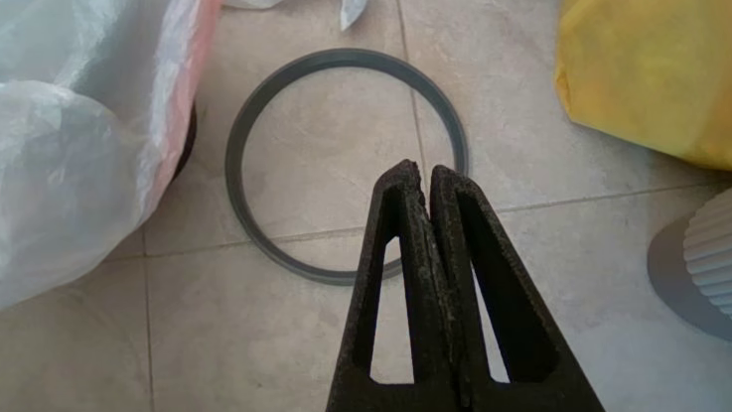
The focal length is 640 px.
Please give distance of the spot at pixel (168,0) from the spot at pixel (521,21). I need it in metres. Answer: 0.404m
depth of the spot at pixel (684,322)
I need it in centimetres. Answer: 63.7cm
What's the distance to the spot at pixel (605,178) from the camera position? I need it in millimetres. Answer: 671mm
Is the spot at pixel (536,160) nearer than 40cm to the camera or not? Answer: No
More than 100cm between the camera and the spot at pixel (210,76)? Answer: No
